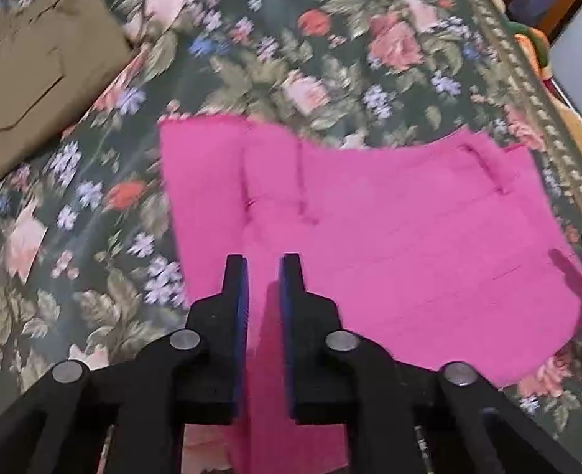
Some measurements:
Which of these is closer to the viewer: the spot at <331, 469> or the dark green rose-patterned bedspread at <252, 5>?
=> spot at <331, 469>
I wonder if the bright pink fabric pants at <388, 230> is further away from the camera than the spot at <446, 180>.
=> No.
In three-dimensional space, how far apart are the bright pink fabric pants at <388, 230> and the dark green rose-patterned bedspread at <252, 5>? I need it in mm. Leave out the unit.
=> 198
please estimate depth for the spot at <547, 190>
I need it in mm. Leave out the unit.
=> 278
